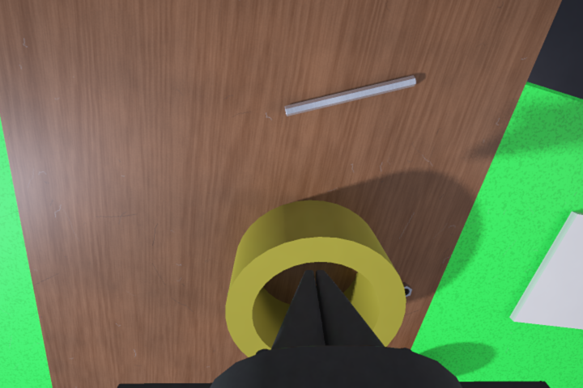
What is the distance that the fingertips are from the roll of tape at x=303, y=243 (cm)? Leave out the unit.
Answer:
2.8
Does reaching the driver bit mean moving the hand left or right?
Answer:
right
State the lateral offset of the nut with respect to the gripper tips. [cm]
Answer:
8.0 right
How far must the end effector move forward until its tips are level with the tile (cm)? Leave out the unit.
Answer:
8.1
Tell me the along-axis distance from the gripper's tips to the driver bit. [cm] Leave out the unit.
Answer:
7.1
